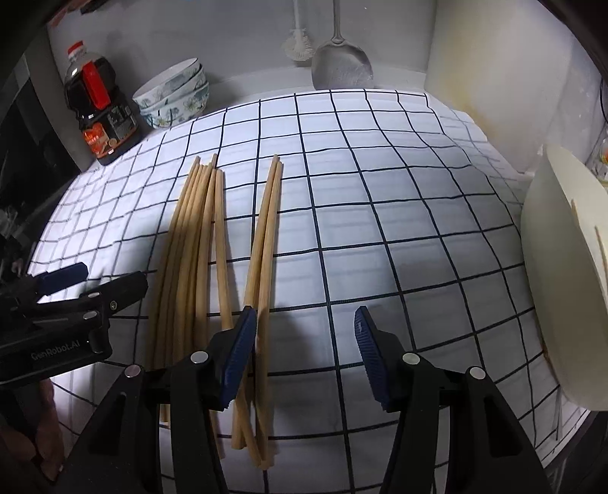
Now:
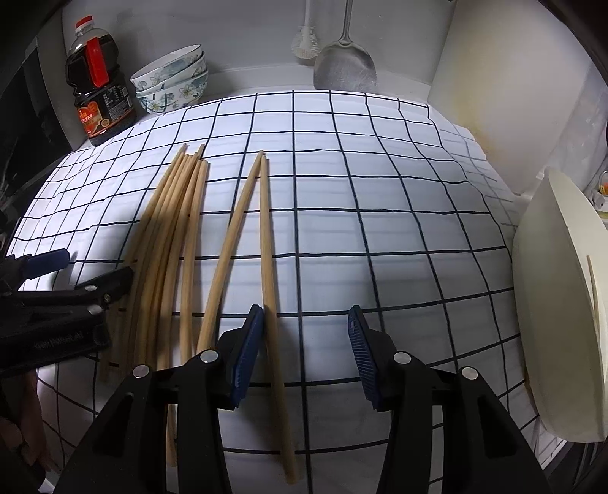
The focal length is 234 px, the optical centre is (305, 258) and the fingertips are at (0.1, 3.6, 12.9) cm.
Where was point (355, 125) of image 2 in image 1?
[358, 121]
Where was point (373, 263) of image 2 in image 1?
[390, 251]
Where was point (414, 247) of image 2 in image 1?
[427, 232]
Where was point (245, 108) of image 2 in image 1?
[251, 115]
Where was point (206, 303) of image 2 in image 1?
[241, 302]
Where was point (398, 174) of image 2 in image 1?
[405, 165]
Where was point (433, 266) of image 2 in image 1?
[446, 248]
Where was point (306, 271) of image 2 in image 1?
[329, 263]
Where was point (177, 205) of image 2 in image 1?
[199, 214]
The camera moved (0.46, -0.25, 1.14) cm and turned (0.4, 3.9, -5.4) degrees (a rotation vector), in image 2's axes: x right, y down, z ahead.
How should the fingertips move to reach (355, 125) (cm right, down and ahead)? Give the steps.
In image 1: (358, 121)
Lens distortion: too large to triangulate
Depth by eye ~ 23.7 cm
Right of the camera ~ 5.9 cm
Down from the camera ~ -15.5 cm
Offset = (right, down, depth) - fingertips = (5.9, -15.5, 23.7) - (0.1, 3.6, 12.9) = (5.8, -19.1, 10.8) cm
Would the fingertips close on that exact spot? no
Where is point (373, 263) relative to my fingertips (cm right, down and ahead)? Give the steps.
In image 1: (390, 251)
Lens distortion: small
Without the rotation = (390, 251) rotated by (-0.4, -3.9, 5.4) degrees = (373, 260)
Parallax in y = 260 - 263 = -3 px, too small to triangulate
Depth by eye ~ 14.9 cm
Right of the camera ~ 4.5 cm
Down from the camera ~ 0.3 cm
Offset = (right, down, depth) - fingertips = (4.5, 0.3, 14.9) - (0.1, 3.6, 12.9) = (4.4, -3.3, 2.0) cm
Would the fingertips close on that exact spot? no
